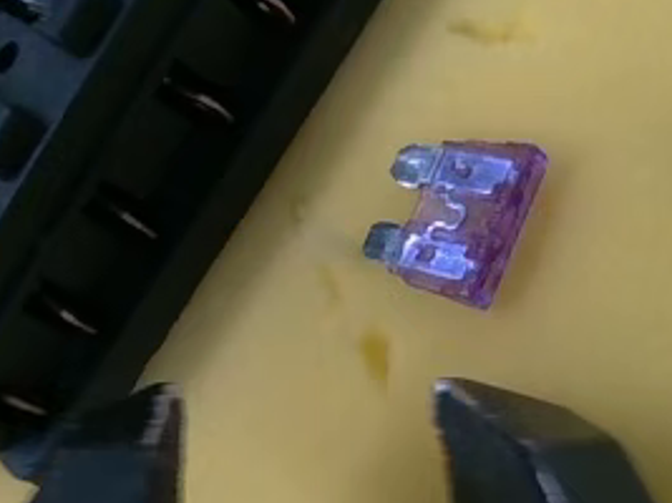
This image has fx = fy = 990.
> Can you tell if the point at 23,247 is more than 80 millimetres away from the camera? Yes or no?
yes
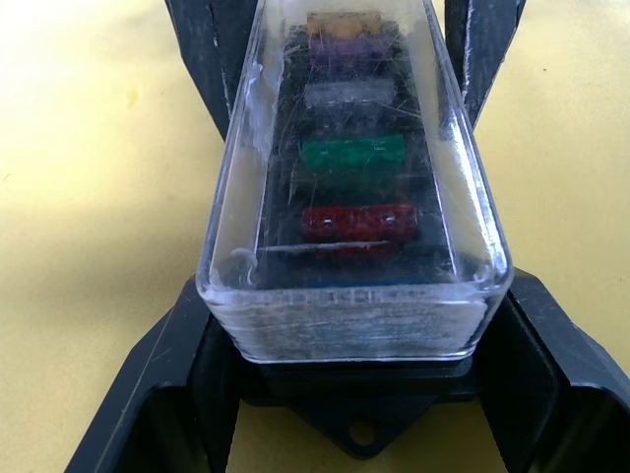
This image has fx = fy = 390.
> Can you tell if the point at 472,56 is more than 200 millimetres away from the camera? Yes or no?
no
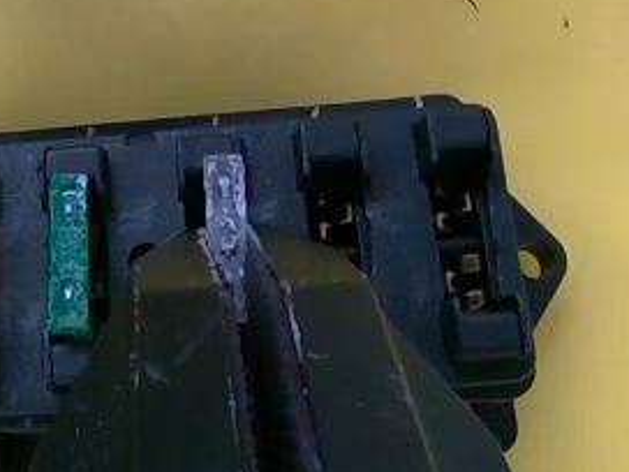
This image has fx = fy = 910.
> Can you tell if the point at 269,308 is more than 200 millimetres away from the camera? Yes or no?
no
